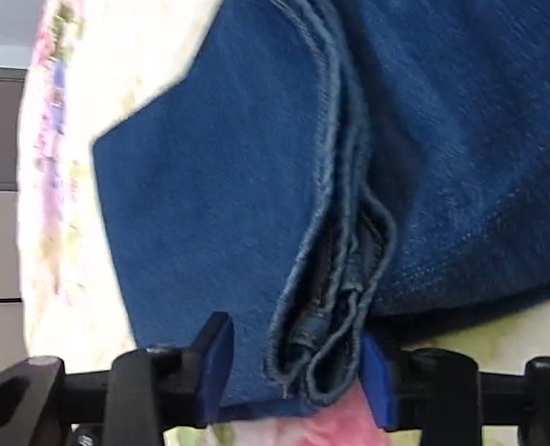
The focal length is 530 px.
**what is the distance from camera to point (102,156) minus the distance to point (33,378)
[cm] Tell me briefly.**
25.3 centimetres farther.

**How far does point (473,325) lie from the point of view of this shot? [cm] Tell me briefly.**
Around 15.3 centimetres.

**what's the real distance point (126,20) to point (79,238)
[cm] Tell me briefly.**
Around 25.2 centimetres.

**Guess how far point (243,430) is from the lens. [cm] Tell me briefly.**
Close to 27.1 centimetres.

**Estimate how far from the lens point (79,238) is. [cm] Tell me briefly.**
Roughly 56.0 centimetres from the viewpoint.

